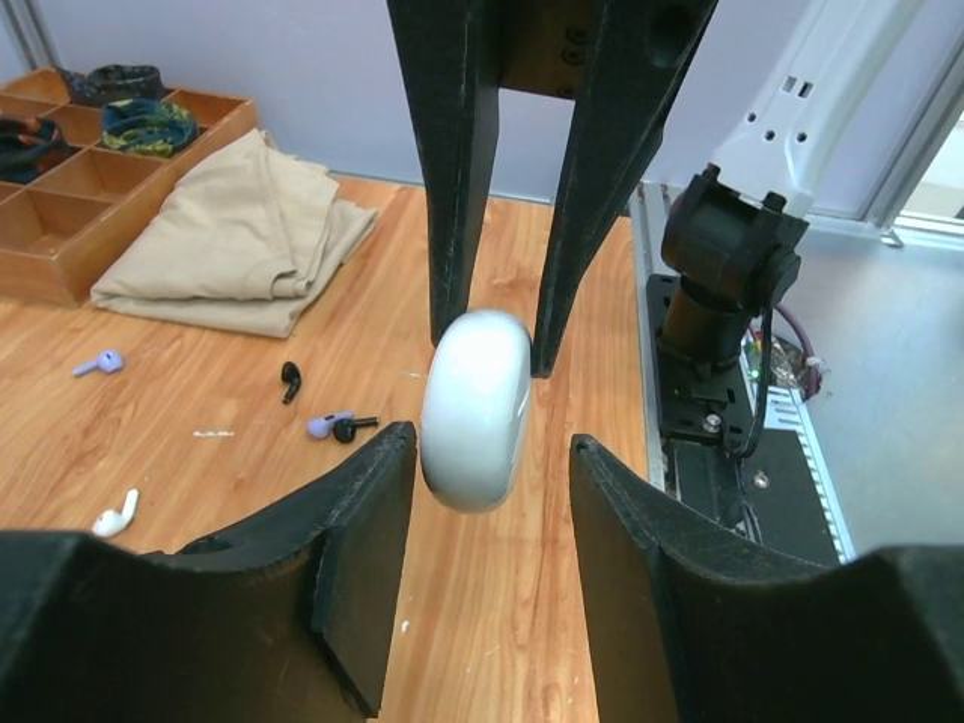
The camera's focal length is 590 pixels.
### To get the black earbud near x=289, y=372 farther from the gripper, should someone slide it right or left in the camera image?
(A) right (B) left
(B) left

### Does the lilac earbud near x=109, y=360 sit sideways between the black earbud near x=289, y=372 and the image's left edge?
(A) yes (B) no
(A) yes

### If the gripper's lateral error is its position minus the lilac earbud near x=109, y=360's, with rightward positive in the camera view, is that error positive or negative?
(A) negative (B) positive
(B) positive

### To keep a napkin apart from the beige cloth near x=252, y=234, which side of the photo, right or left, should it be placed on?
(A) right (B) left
(A) right

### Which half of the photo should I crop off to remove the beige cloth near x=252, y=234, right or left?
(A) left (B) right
(A) left

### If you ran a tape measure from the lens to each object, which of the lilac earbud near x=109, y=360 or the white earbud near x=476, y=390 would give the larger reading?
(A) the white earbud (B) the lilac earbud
(B) the lilac earbud

